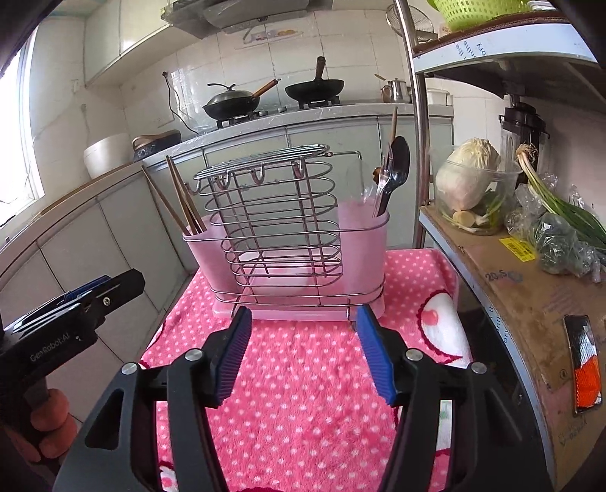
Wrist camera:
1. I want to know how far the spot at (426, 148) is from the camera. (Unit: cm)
The estimated depth of the spot at (426, 148) from the camera is 48 cm.
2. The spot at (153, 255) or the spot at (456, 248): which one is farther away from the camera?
Looking at the spot at (153, 255) and the spot at (456, 248), the one further back is the spot at (153, 255).
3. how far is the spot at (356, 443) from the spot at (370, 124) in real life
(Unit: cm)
The Euclidean distance from the spot at (370, 124) to the spot at (356, 443) measures 104 cm.
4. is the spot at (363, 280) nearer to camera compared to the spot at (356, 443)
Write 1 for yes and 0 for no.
0
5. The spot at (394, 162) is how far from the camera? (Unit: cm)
The spot at (394, 162) appears at a camera distance of 21 cm.
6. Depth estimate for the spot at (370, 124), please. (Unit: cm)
The camera sees the spot at (370, 124) at a depth of 86 cm.
